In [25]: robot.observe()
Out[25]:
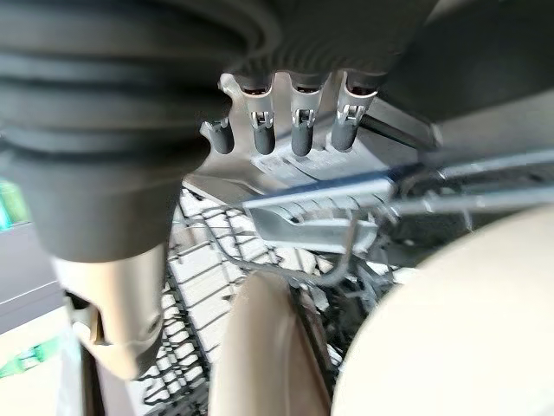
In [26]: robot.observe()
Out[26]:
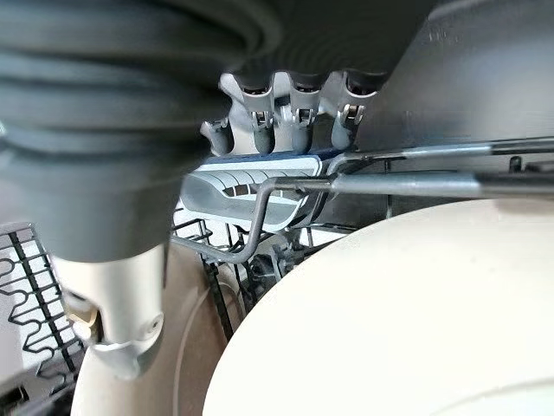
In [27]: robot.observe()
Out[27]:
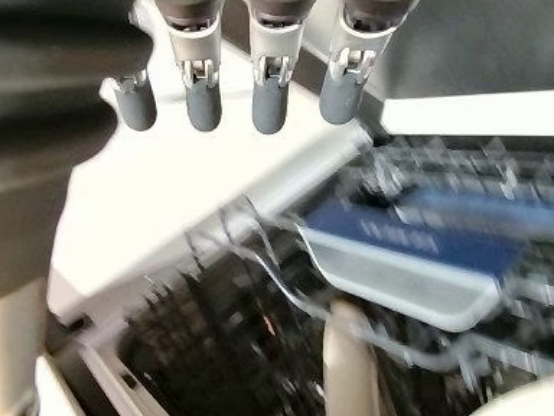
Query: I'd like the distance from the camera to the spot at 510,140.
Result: 22.8 inches.
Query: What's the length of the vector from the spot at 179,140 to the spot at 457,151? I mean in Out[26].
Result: 5.4 inches.
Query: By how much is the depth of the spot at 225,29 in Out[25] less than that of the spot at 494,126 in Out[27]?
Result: 21.3 inches.
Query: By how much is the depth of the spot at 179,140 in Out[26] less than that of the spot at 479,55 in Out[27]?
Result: 19.0 inches.
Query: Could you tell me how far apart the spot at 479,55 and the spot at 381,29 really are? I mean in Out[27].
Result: 18.1 inches.
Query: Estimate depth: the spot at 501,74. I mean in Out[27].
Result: 21.6 inches.
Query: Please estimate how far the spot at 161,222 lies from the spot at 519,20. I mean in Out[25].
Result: 5.9 inches.
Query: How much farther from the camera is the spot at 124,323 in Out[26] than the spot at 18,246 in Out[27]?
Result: 0.8 inches.
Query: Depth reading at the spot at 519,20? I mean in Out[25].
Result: 4.0 inches.
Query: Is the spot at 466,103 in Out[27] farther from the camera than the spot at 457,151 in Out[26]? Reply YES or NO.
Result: YES.
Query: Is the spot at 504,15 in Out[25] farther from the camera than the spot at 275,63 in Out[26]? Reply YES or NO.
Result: YES.
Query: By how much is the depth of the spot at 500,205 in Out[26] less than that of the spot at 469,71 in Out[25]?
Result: 1.2 inches.
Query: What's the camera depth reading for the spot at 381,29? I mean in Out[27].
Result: 5.3 inches.
